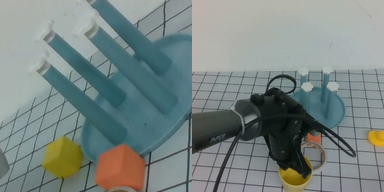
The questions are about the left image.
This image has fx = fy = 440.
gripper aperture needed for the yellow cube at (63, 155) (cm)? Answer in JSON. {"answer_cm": 4.6}
